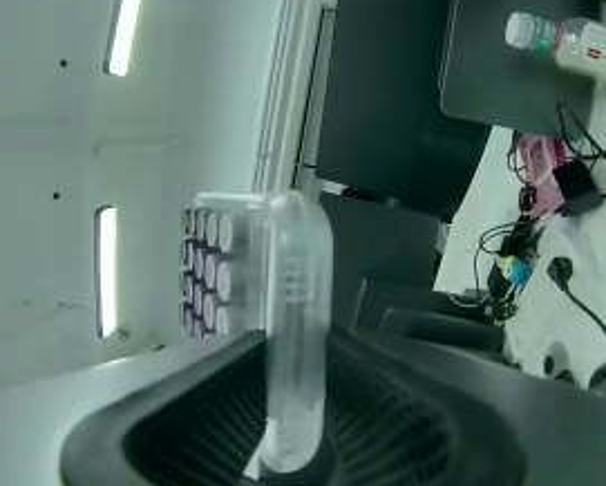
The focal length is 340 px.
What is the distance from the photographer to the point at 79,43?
6.625 ft

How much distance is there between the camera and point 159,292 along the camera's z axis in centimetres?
408.7

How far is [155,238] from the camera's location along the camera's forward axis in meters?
3.82

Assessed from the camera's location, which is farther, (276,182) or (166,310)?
(166,310)

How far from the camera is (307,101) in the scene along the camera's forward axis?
3.36 meters

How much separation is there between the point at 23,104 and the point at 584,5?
2.90 meters

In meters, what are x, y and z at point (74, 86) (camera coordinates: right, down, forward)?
(-1.828, -1.152, 2.157)

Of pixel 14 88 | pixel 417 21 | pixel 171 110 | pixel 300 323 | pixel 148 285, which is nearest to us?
pixel 300 323

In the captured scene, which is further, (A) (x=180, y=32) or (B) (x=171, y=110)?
(B) (x=171, y=110)

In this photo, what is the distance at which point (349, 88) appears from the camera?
0.66 metres

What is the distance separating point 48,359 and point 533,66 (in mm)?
3868

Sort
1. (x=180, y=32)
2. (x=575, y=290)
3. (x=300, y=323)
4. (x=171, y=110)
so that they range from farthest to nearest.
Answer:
(x=171, y=110)
(x=180, y=32)
(x=575, y=290)
(x=300, y=323)

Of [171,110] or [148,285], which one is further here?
[148,285]

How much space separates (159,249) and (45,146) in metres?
1.93

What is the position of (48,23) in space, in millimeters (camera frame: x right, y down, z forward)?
(-1846, -1448, 1706)

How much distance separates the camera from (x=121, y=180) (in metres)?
3.02

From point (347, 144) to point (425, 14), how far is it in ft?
1.08

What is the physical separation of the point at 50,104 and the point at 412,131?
264.3cm

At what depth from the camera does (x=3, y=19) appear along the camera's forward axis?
4.599 ft

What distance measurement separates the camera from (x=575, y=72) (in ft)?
1.20

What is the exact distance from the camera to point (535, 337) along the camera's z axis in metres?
0.49

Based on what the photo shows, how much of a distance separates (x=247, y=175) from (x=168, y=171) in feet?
3.11

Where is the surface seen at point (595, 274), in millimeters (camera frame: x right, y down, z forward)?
(391, 61, 378)
